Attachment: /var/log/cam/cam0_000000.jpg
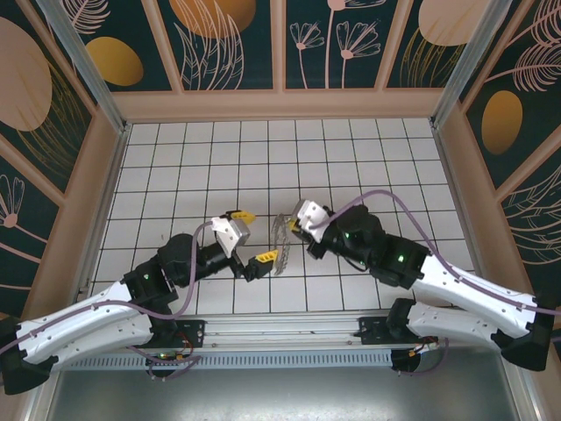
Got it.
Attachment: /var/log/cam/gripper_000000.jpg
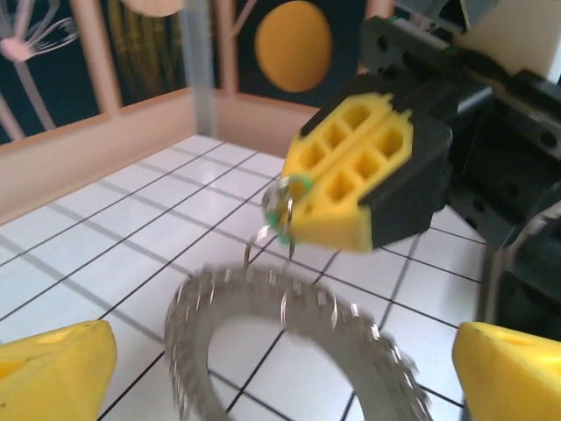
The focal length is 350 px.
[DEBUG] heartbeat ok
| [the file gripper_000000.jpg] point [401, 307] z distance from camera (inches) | 18 |
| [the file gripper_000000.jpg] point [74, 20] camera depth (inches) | 24 |
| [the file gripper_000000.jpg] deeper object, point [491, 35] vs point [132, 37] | point [132, 37] |
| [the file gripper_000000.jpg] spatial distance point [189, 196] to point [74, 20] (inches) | 15 |
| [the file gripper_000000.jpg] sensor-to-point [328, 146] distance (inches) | 6 |
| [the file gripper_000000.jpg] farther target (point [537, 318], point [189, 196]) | point [189, 196] |
